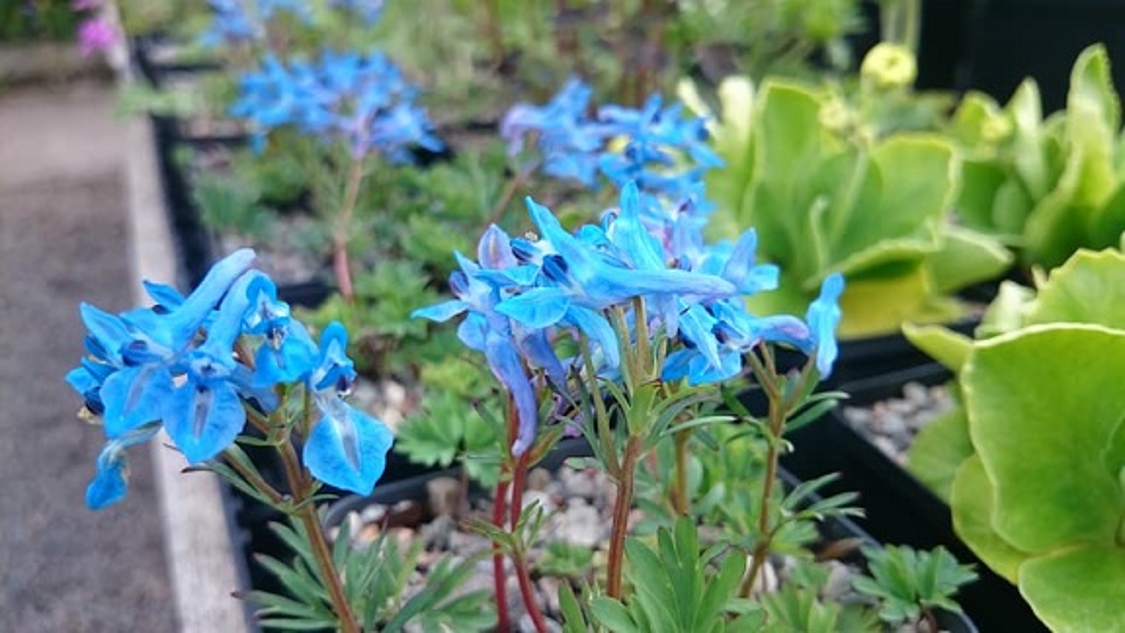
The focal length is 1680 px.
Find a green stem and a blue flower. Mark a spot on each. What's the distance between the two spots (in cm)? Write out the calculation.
Green stem: pixel (770, 464), depth ≈ 24.2 cm
Blue flower: pixel (500, 327), depth ≈ 20.4 cm
Difference across the image ≈ 4.2 cm
Depth difference = 24.2 - 20.4 = 3.8 cm
Distance = sqrt(difference across the image^2 + depth difference^2) = sqrt(4.2^2 + 3.8^2) = 5.7 cm
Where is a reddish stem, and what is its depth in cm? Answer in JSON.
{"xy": [622, 518], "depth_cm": 20.8}
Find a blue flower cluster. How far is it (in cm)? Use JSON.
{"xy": [614, 280], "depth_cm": 18.7}
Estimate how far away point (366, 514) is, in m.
0.29
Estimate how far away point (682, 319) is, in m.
0.20
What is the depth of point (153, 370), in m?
0.19
